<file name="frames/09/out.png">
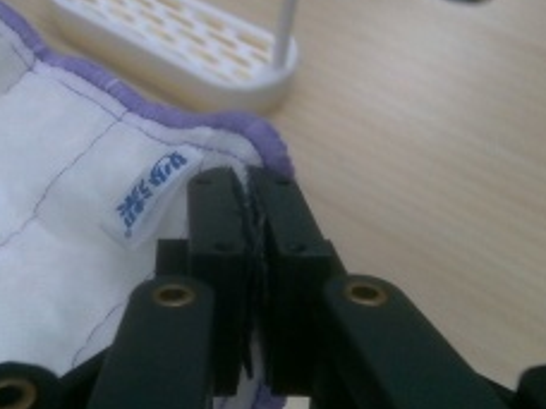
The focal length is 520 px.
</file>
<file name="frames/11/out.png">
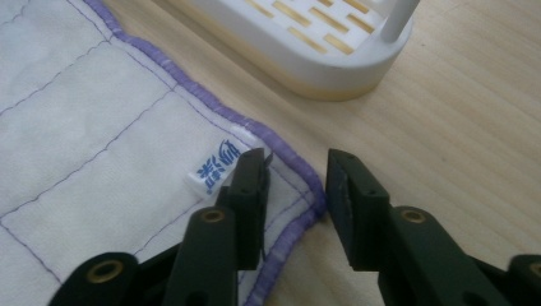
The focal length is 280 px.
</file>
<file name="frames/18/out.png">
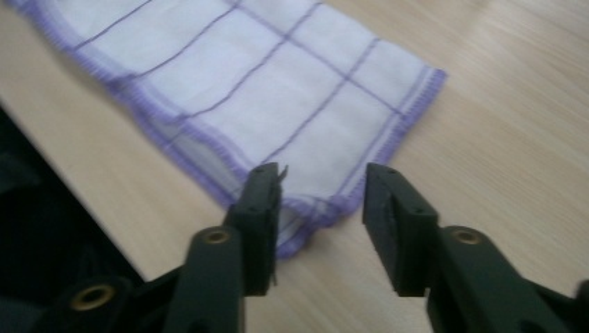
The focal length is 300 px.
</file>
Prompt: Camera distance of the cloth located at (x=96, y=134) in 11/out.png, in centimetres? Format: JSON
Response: {"value_cm": 12.1}

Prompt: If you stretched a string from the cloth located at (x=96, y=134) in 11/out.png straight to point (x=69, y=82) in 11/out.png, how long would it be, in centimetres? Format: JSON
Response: {"value_cm": 3.3}

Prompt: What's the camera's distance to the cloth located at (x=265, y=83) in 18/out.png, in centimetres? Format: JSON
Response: {"value_cm": 17.6}

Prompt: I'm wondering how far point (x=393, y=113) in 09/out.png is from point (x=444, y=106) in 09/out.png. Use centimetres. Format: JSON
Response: {"value_cm": 3.1}

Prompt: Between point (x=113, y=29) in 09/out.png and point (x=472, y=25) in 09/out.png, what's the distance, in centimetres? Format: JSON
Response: {"value_cm": 23.2}

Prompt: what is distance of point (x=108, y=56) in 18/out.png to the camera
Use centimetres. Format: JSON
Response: {"value_cm": 17.5}

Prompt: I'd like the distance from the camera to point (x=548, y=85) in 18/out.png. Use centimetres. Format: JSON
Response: {"value_cm": 18.4}

